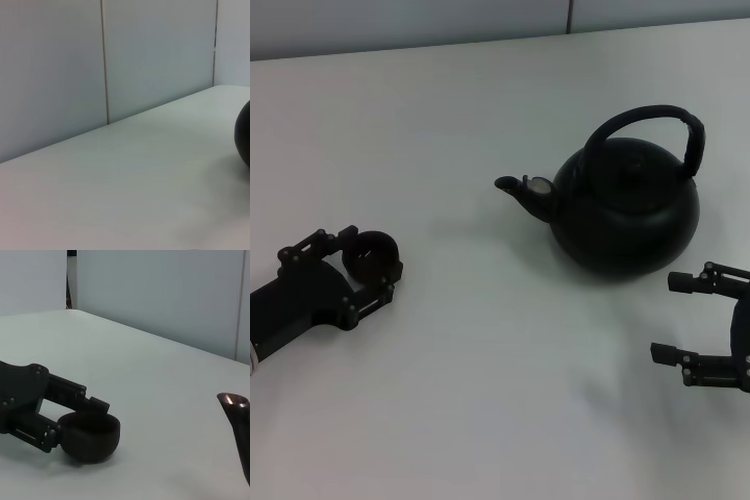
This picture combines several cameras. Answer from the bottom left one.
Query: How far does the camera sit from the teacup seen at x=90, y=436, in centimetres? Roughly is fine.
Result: ~42 cm
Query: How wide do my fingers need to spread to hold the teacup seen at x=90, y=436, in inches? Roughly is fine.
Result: ~2 in
